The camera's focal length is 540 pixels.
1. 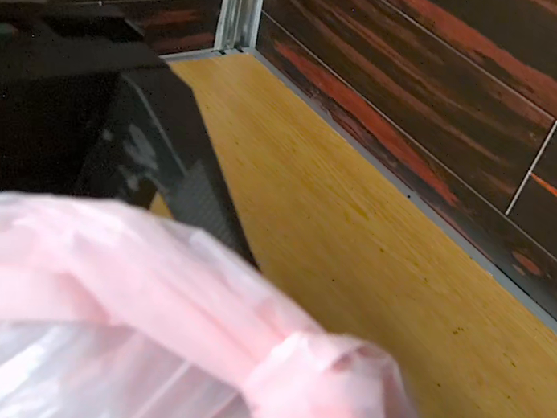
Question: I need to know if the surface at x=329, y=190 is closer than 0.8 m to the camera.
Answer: Yes

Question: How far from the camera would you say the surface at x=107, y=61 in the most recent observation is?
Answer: About 0.128 m

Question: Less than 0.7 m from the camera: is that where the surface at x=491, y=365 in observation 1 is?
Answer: Yes

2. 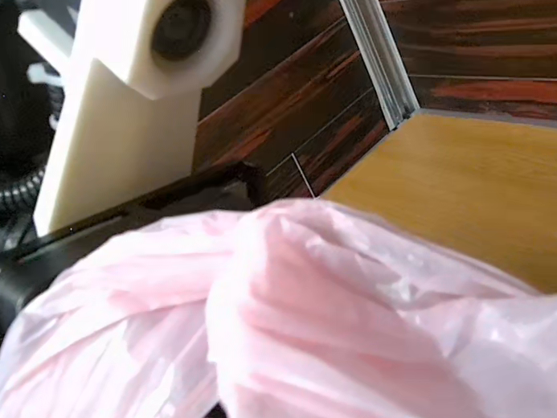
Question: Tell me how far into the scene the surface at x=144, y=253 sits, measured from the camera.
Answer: About 0.128 m

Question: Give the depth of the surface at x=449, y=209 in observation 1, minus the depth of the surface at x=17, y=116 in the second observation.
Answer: 0.380 m

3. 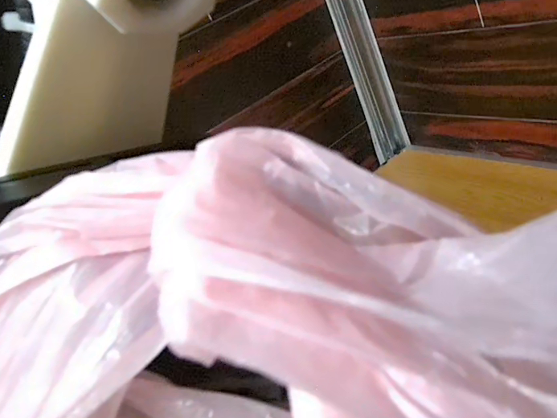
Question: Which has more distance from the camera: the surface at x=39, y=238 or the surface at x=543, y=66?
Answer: The surface at x=543, y=66

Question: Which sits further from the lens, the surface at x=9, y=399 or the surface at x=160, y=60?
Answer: The surface at x=160, y=60

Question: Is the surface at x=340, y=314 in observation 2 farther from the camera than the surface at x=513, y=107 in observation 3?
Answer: No

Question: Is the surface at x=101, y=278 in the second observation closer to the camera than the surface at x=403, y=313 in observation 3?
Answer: No

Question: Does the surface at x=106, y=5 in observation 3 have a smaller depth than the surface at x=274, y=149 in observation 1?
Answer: Yes

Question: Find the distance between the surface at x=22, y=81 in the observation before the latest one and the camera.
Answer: About 0.196 m

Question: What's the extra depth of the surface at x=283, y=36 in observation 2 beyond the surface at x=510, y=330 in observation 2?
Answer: About 0.662 m

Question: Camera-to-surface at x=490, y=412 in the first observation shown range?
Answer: About 0.407 m

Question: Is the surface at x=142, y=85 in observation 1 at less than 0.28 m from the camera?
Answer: Yes

